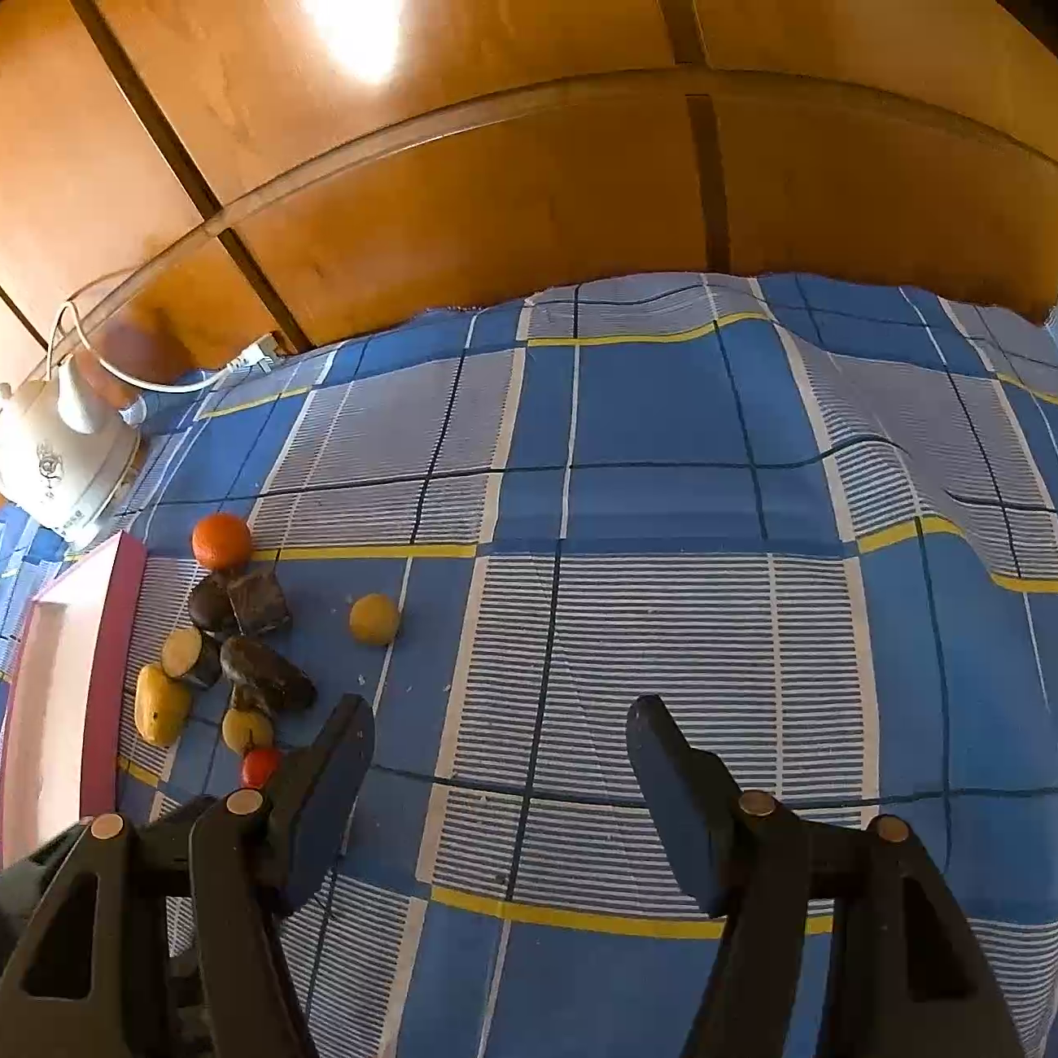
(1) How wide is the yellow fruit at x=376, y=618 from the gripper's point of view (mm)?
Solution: 24 mm.
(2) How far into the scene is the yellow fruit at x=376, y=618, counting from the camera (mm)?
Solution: 224 mm.
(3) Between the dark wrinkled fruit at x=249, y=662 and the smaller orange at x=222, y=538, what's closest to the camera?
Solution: The dark wrinkled fruit.
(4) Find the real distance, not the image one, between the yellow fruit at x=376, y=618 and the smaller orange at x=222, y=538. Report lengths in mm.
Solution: 127 mm.
